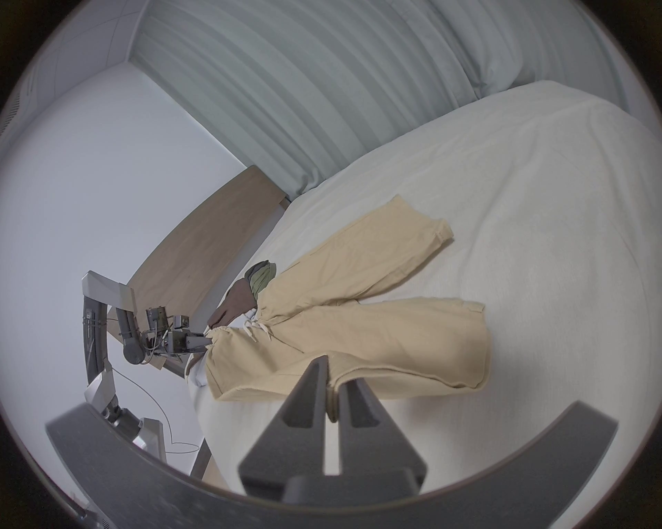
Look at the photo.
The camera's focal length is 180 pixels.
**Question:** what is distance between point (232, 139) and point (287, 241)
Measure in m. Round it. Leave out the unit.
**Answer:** 1.09

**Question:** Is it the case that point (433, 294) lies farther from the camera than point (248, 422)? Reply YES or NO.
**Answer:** NO

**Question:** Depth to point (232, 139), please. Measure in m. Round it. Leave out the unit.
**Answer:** 1.09

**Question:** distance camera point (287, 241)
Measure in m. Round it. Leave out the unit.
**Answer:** 0.76

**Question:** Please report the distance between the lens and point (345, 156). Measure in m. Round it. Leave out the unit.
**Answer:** 1.07

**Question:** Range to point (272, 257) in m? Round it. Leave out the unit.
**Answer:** 0.76

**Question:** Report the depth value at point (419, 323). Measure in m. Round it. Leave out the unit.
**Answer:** 0.17

